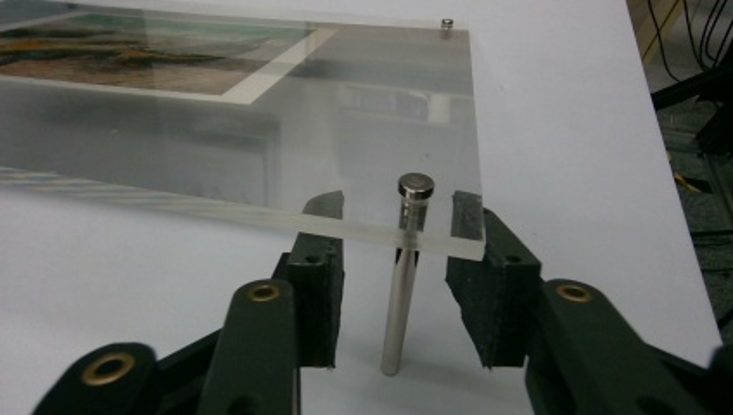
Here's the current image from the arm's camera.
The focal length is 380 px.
> Check whether the point at (78, 310) lies at a greater depth than the slim metal post @ (398, 303). Answer in JSON.
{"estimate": true}
> Camera distance of the point at (562, 249) in inches? Answer in JSON.
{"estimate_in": 5.9}
> Is the point at (697, 379) nearer to the point the photo was taken from than the point at (609, 30)? Answer in JSON.
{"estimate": true}
